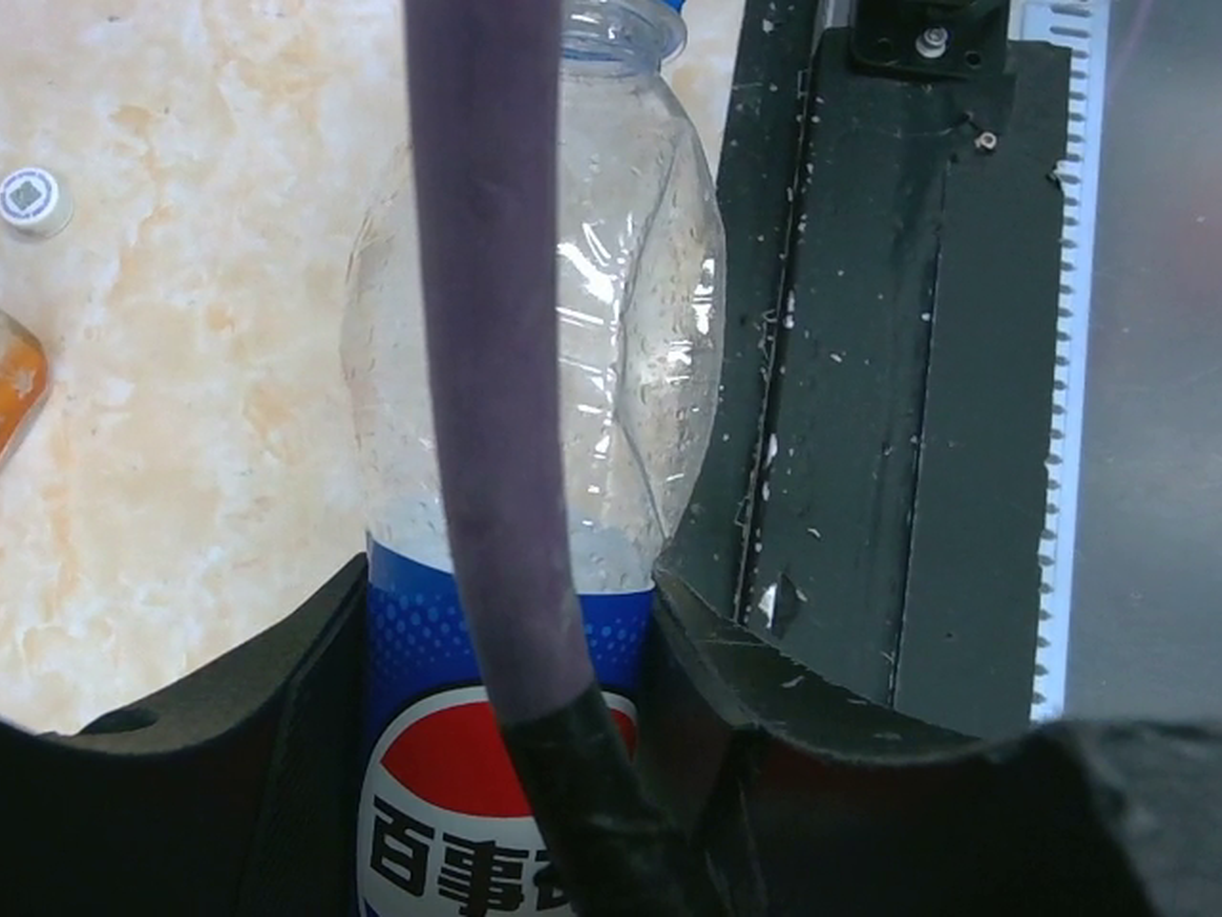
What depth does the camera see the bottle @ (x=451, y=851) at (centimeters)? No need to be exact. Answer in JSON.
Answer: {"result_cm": 10}
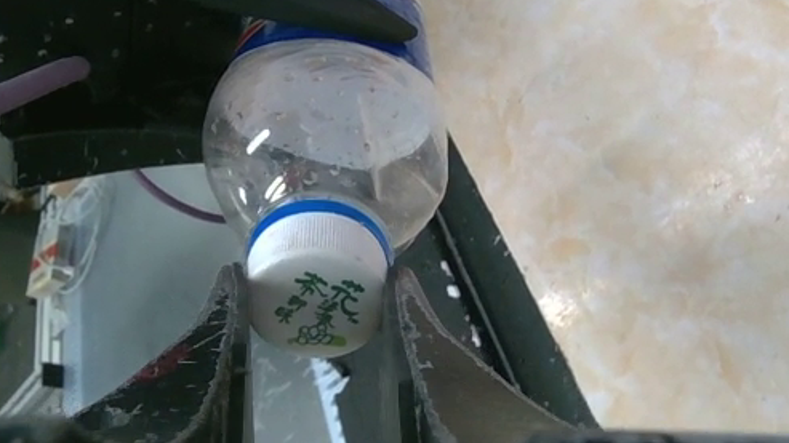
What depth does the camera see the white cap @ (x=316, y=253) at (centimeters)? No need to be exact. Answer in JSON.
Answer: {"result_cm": 13}
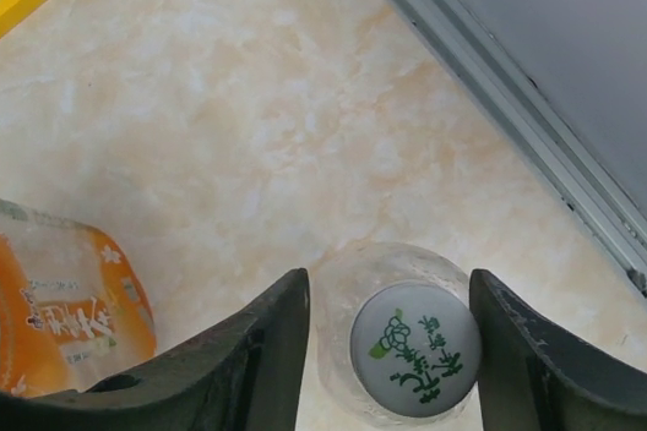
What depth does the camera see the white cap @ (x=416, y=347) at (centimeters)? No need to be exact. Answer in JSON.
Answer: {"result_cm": 11}
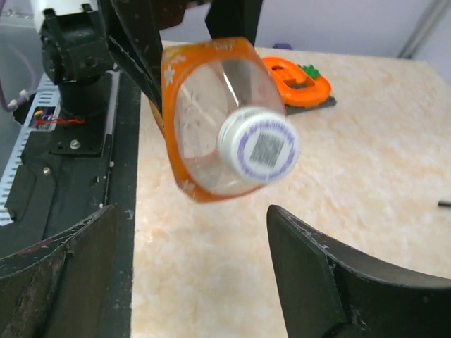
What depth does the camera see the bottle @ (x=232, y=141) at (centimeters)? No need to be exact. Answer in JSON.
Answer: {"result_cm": 12}
